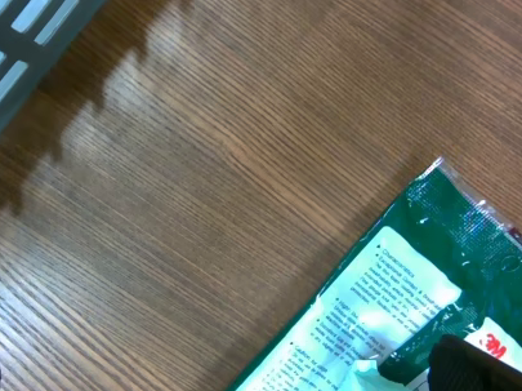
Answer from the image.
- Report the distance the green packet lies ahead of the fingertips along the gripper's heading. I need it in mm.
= 114
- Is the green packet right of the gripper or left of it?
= right
